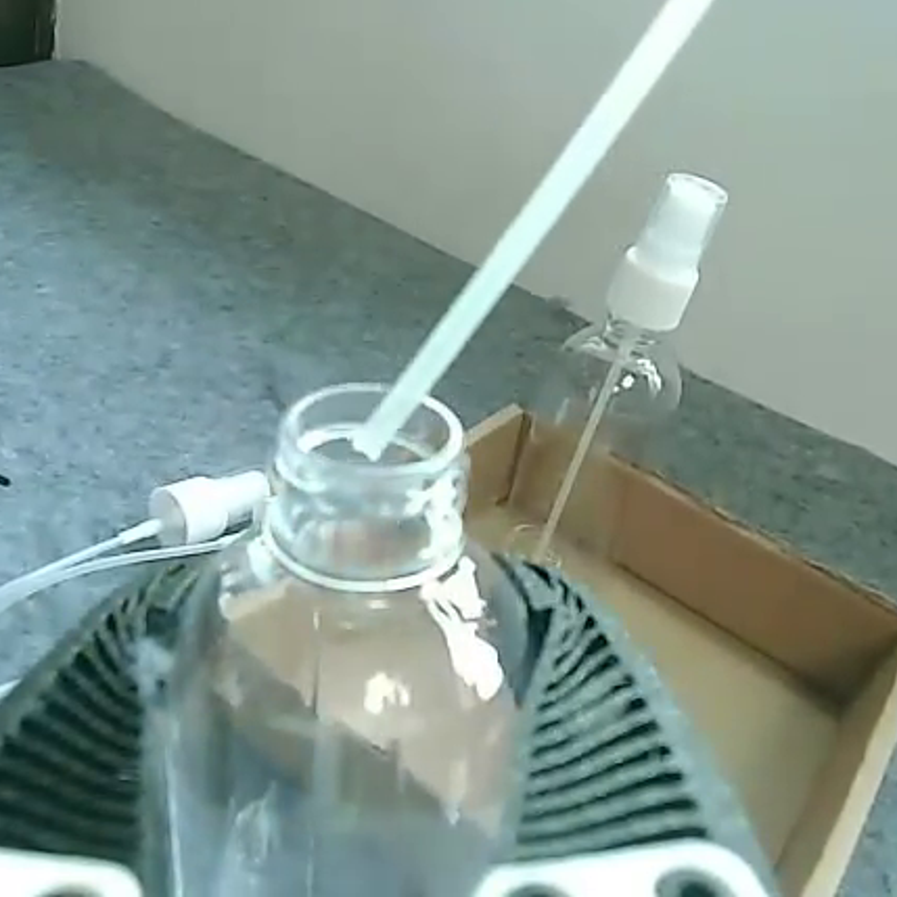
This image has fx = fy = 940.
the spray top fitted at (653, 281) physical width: 17 mm
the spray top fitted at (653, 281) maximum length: 44 mm
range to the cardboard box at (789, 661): 313 mm
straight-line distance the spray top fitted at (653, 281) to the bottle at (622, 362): 28 mm
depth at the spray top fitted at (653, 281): 267 mm
